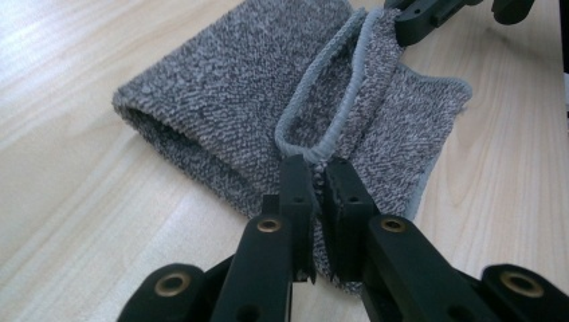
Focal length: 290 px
> What depth does the camera see point x=521, y=114 at?
8.1 inches.
> What depth does the camera see point x=387, y=114 at?
6.4 inches.
> What depth does the camera see point x=224, y=251 at?
4.8 inches.
> What depth does the camera see point x=79, y=239 at?
4.4 inches.
> What depth does the camera see point x=235, y=42 at?
5.6 inches.
